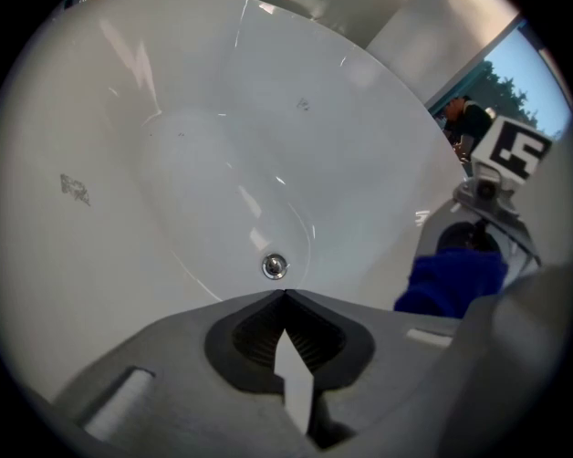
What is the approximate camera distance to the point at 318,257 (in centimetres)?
35.9

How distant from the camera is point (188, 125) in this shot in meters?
0.346

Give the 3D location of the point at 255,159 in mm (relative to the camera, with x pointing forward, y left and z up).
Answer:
(369, 89, 204)

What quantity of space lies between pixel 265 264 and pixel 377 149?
0.422m

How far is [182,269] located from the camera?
28.5 cm

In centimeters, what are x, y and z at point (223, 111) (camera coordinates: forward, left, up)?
(35.8, 21.3, 40.1)

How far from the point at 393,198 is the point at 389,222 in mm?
64

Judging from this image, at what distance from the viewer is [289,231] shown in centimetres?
36.9

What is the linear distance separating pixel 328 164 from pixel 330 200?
0.314 ft

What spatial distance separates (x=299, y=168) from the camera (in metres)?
0.358

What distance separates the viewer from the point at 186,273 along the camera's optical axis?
28.6 cm

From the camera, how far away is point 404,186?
288 millimetres

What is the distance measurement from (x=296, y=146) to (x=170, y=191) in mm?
381

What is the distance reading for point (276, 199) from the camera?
37.1 centimetres

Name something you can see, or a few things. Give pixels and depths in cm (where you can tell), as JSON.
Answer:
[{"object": "blue cloth", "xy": [450, 280]}, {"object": "bathtub", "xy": [175, 175], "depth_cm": 32.4}, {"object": "drain", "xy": [275, 265], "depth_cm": 35.0}]
